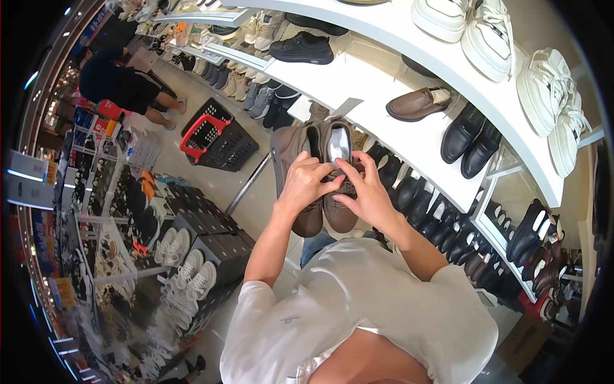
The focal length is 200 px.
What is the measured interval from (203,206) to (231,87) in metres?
0.930

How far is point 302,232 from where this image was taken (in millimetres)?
468

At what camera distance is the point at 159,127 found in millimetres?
1724

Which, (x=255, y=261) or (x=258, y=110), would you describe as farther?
(x=258, y=110)

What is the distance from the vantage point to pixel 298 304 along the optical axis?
28.7 centimetres

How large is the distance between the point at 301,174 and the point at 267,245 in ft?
0.542

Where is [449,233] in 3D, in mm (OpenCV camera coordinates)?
(833, 256, 929)

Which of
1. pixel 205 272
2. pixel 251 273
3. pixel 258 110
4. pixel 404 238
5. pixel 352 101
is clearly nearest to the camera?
pixel 352 101

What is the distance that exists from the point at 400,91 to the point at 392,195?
49.0cm

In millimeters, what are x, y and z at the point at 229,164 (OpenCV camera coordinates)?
(-581, -187, 1350)

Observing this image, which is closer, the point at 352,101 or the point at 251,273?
the point at 352,101

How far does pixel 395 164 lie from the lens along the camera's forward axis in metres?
0.900

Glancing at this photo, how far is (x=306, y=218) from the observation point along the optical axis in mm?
457

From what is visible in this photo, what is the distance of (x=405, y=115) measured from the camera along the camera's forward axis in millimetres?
553

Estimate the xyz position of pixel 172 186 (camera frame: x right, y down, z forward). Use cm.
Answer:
(-103.6, -2.7, 123.7)

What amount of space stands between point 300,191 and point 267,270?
185 millimetres

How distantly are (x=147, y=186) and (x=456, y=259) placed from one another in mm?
2019

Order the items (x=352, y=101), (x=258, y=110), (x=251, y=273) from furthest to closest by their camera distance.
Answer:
1. (x=258, y=110)
2. (x=251, y=273)
3. (x=352, y=101)

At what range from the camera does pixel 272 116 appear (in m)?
1.181

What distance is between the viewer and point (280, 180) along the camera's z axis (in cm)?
44.7

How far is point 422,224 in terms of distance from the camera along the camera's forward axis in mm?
945

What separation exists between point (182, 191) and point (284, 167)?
1.261m

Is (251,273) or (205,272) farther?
(205,272)
